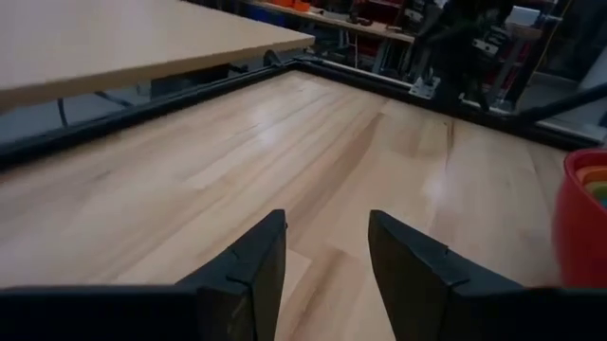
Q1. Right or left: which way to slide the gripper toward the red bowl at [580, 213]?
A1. Right, judging by the image.

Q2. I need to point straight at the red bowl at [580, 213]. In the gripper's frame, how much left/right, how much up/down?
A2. Go 18.5 cm right and 4.5 cm down.

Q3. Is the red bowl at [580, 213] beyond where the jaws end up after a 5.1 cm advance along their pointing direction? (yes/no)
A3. yes

